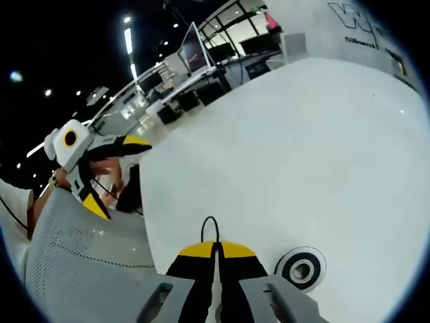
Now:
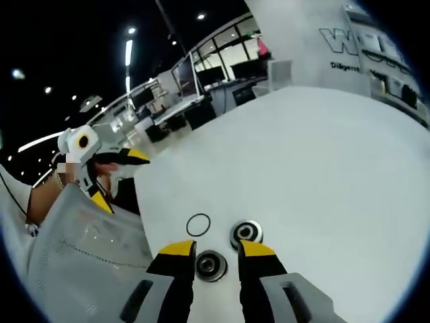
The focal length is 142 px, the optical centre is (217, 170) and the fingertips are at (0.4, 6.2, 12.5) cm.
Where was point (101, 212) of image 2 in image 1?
[95, 219]
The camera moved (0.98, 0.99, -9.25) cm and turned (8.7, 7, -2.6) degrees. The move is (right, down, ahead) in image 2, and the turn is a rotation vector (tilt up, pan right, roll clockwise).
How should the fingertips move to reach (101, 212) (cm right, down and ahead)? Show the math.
Match in image 1: (95, 219)
Lens distortion: too large to triangulate
Depth by eye ≈ 21.2 cm
Right of the camera ≈ -23.8 cm
Down from the camera ≈ 8.7 cm
Offset = (right, down, depth) - fingertips = (-23.8, 8.7, 21.2) - (0.4, 6.2, 12.5) = (-24.2, 2.5, 8.7) cm
Is that point where the fingertips would close? no
